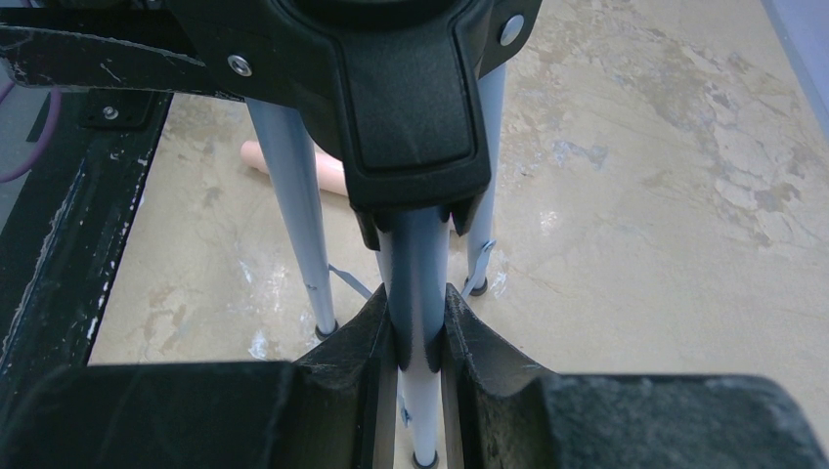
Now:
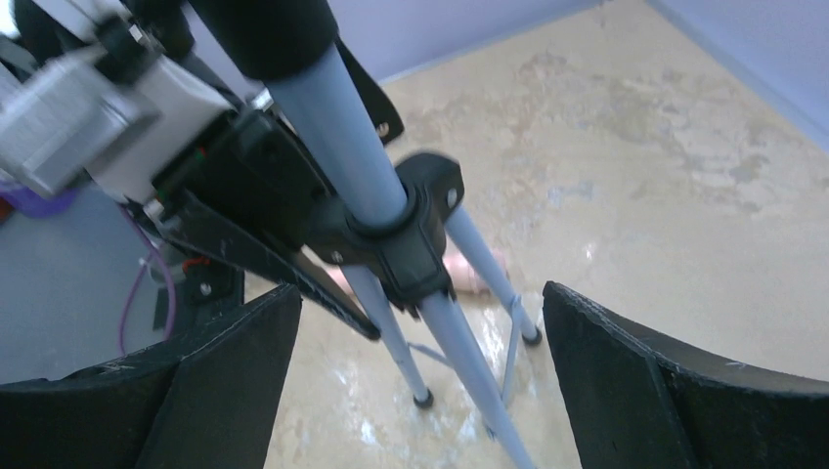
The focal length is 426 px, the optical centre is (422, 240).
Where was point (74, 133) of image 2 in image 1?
moved
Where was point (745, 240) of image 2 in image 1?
[742, 273]
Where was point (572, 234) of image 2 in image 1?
[565, 200]
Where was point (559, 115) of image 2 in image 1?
[599, 60]
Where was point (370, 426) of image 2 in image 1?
[264, 339]
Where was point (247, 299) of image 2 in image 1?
[162, 142]
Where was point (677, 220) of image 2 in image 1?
[682, 226]
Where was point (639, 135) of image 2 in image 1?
[678, 116]
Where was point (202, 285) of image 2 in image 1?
[108, 109]
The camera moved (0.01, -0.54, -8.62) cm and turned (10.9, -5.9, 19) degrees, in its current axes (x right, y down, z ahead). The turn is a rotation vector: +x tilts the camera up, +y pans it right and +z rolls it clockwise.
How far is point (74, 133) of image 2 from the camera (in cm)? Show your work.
Same point in image 1: it moved, so can't triangulate
Depth by eye: about 12.9 cm
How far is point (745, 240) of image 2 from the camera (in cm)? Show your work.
Same point in image 1: (742, 273)
Lens distortion: small
Corrected for the turn = (742, 273) rotated by (-10.9, 5.9, -19) degrees = (826, 236)
Shift in x = 826 - 745 = 81 px
Pixels from centre = 826 - 422 = 404 px
Depth = (focal length * move right - pixels from centre * move ahead) / shift = (426 * 0.01 - 404 * (-8.62)) / 81 = (4.26 - (-3482.48)) / 81 = 3486.74 / 81 = 43.0 cm
